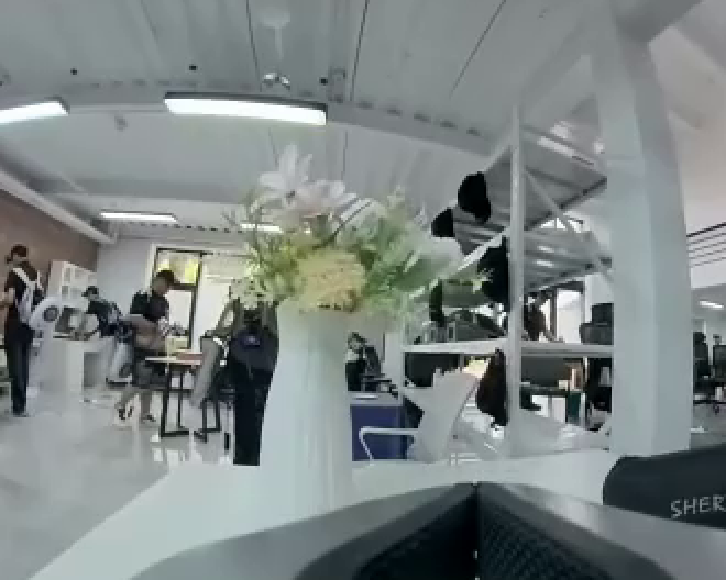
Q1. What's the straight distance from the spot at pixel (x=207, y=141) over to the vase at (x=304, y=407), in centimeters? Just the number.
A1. 404

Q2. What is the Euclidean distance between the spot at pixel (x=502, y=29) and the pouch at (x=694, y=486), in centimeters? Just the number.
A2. 255

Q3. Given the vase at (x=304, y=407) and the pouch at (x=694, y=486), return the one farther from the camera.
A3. vase

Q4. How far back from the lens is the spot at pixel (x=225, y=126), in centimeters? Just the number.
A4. 330

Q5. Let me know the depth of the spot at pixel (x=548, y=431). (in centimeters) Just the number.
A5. 131

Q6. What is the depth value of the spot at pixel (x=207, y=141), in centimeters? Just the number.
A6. 357

